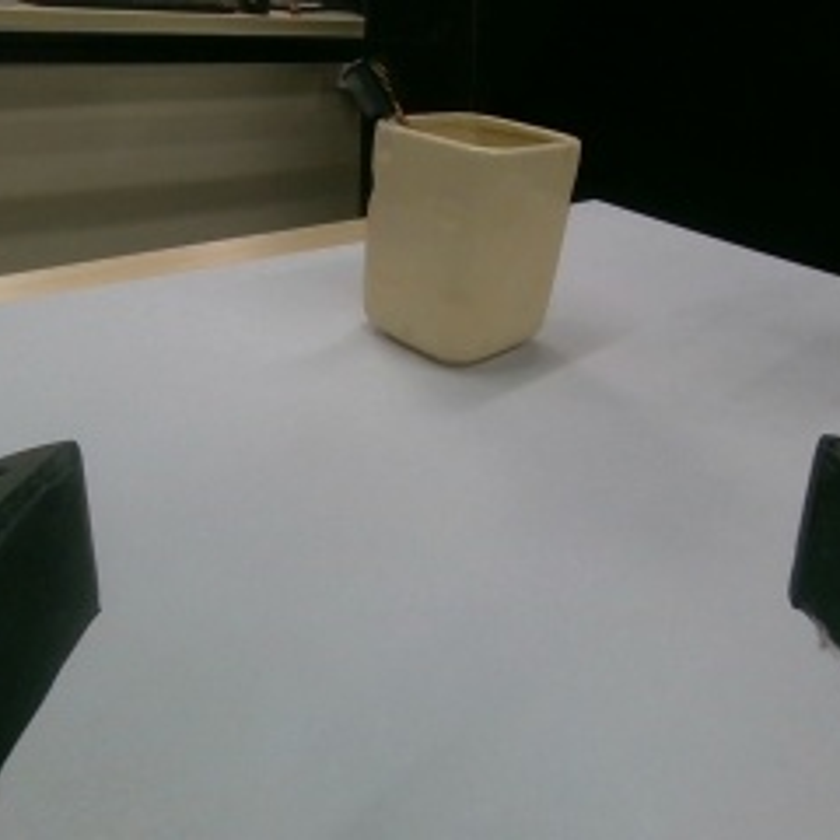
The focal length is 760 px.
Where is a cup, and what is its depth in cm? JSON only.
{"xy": [470, 229], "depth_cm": 34.8}
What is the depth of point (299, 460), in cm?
30.8
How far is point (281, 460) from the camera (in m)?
0.307
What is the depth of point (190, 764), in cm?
18.8
